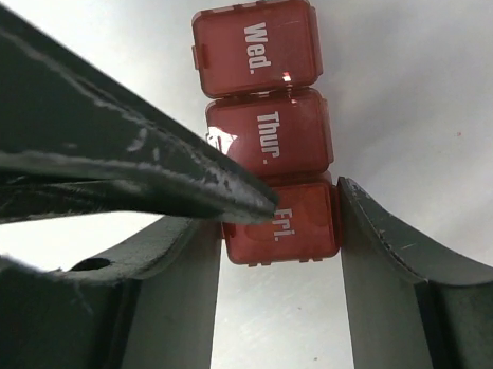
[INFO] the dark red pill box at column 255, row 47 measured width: 2.8 centimetres
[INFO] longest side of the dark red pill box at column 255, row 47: 4.1 centimetres
